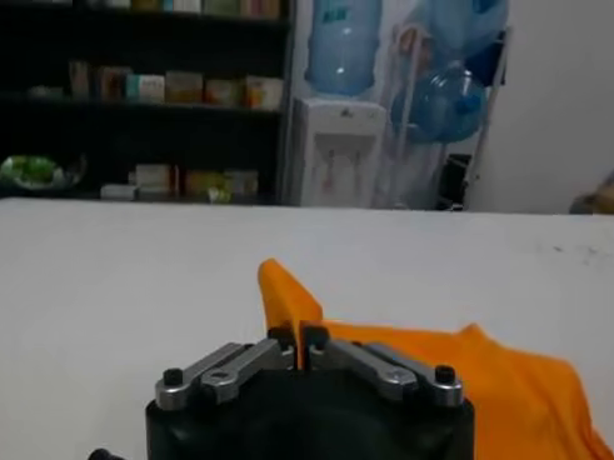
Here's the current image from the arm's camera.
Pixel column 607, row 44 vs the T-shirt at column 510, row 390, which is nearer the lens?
Closer: the T-shirt at column 510, row 390
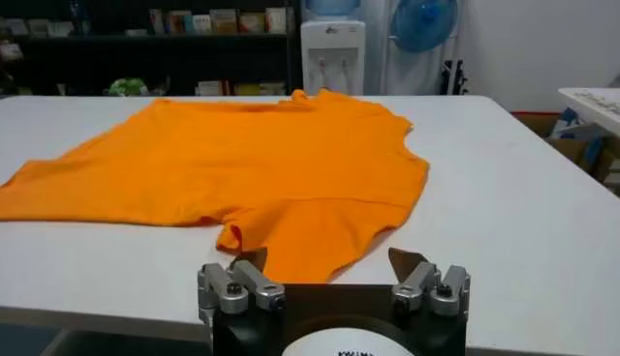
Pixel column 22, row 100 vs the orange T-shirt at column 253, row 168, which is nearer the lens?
Closer: the orange T-shirt at column 253, row 168
